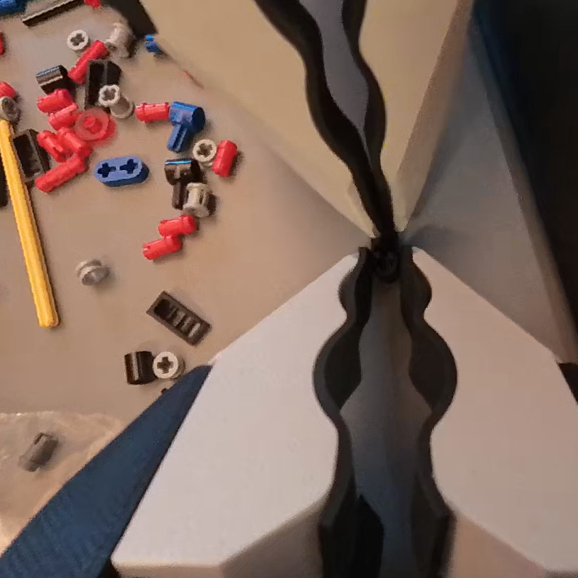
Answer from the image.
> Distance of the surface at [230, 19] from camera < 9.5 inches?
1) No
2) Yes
2) Yes
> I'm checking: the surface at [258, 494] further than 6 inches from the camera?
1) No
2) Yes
1) No
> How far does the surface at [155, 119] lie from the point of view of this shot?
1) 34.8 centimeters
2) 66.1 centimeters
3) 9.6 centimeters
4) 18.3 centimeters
4) 18.3 centimeters
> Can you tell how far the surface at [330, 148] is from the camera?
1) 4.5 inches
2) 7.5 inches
1) 4.5 inches
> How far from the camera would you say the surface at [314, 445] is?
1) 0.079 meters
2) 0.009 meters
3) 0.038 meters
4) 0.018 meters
1) 0.079 meters
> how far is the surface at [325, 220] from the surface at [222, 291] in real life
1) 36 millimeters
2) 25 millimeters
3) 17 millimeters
1) 36 millimeters
